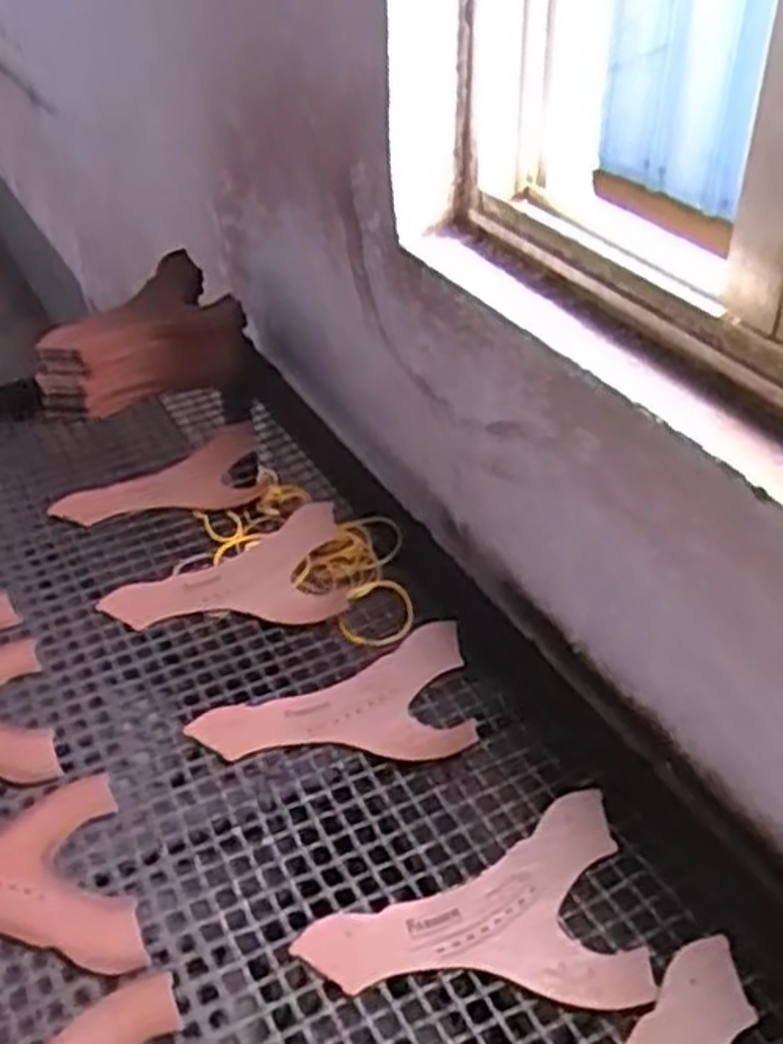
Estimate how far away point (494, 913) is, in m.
0.656
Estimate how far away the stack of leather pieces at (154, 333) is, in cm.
115.4
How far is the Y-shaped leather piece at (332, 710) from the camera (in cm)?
79.8
